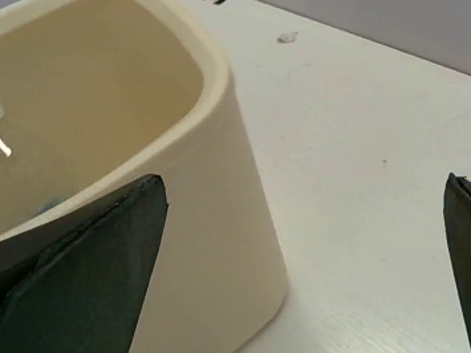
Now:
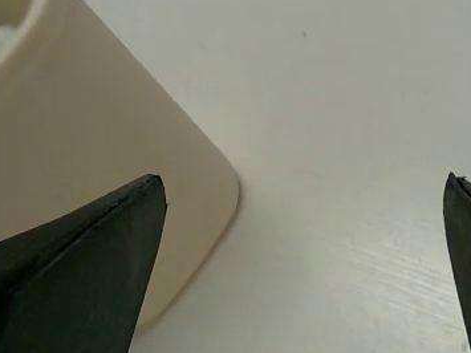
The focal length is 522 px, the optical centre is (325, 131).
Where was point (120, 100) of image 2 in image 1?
[235, 194]
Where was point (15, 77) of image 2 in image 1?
[170, 159]
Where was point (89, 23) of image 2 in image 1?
[240, 122]
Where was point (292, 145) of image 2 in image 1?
[348, 267]
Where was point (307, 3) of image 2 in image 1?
[393, 132]
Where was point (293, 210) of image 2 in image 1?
[334, 334]
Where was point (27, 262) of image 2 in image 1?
on the gripper
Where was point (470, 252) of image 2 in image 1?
on the gripper
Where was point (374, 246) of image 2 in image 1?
out of view
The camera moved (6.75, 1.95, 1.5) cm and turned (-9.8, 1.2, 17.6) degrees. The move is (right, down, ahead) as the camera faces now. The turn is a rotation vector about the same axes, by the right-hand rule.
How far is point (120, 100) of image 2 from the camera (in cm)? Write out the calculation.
Match in image 1: (235, 194)
Lens distortion: small
Corrected for the turn = (235, 194) rotated by (9.8, -1.2, -17.6) degrees = (234, 132)
Parallax in x = 234 - 120 = 114 px
Pixels from centre = 234 - 325 = -91 px
Depth = (focal length · move right - pixels from centre · move ahead) / parallax = (522 · 6.75 - (-91) · 1.5) / 114 = (3523.5 - (-136.5)) / 114 = 3660 / 114 = 32.1 cm
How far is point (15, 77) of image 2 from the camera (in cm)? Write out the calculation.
Match in image 1: (170, 159)
Lens distortion: small
Corrected for the turn = (170, 159) rotated by (9.8, -1.2, -17.6) degrees = (161, 118)
Parallax in x = 161 - 15 = 146 px
Pixels from centre = 161 - 325 = -164 px
Depth = (focal length · move right - pixels from centre · move ahead) / parallax = (522 · 6.75 - (-164) · 1.5) / 146 = (3523.5 - (-246)) / 146 = 3769.5 / 146 = 25.8 cm
